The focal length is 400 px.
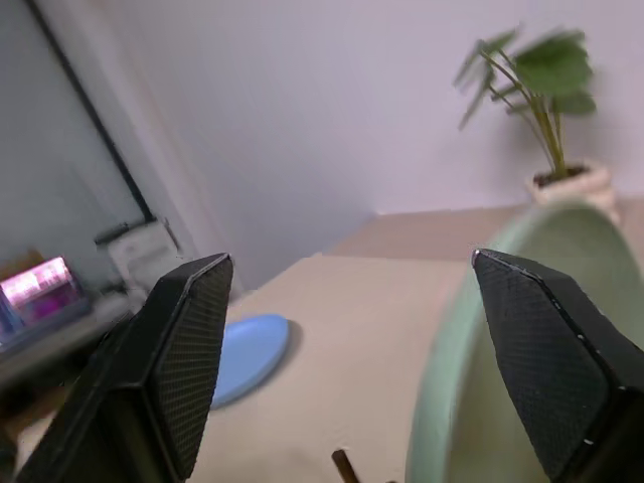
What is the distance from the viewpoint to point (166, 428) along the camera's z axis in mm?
62

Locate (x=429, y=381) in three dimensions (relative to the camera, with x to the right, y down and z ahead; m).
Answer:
(0.030, 0.037, 0.103)

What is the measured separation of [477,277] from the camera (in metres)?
0.101

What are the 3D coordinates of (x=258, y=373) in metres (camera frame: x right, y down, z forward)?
(-0.071, 0.162, 0.482)

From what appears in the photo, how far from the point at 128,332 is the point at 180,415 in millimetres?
17

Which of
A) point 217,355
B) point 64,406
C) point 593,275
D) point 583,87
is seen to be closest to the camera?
point 64,406

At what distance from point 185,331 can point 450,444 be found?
0.071 m

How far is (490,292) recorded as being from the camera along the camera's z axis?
0.094 m

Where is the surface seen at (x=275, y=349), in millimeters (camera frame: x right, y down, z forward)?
(-55, 145, 529)

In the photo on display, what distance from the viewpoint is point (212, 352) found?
0.277 ft

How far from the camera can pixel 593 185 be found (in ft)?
1.642

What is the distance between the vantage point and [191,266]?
3.43 inches

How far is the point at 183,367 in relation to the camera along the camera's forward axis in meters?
0.068

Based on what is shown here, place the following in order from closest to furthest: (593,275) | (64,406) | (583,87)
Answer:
(64,406) → (593,275) → (583,87)

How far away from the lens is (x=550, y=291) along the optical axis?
0.237 ft

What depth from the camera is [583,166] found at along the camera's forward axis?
0.529 m

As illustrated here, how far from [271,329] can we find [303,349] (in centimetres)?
8.4

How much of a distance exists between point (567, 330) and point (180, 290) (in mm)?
68

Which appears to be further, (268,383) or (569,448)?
(268,383)

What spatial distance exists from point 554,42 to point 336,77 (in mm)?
448

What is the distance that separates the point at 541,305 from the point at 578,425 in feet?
0.067

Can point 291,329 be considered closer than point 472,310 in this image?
No

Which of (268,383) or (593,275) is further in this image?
(268,383)
